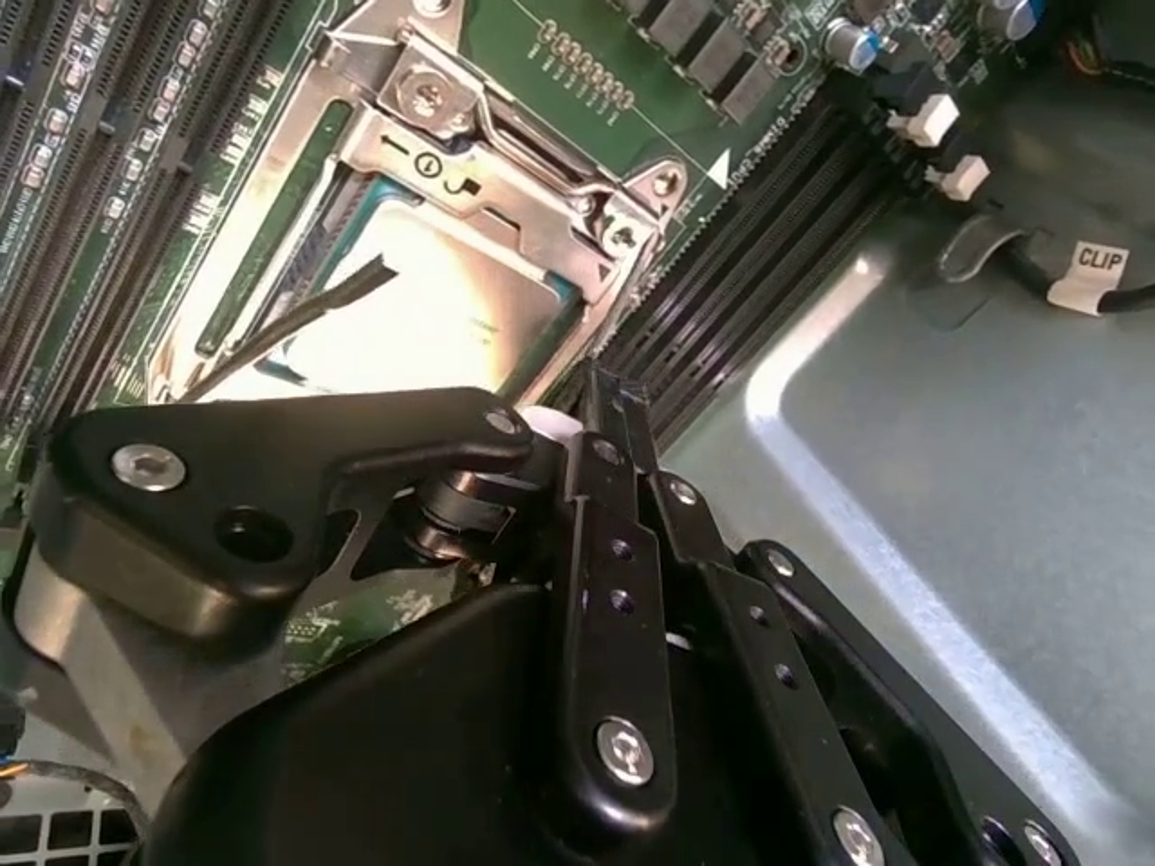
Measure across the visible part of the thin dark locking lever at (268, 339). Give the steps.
Real span ≈ 4.1 cm
Edges: (199, 382), (385, 267)
Span in the image = √((385 − 199)² + (382 − 267)²) = 219 px
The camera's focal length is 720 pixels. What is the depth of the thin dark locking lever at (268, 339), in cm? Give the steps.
Distance = focal length × real span / span in the image = 720 × 4.1 / 219 = 13.5 cm
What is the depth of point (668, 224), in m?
0.149
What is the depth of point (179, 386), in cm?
13.0
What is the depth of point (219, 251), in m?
0.118
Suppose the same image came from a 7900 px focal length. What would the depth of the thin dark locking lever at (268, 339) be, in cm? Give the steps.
Distance = focal length × real span / span in the image = 7900 × 4.1 / 219 = 147.9 cm
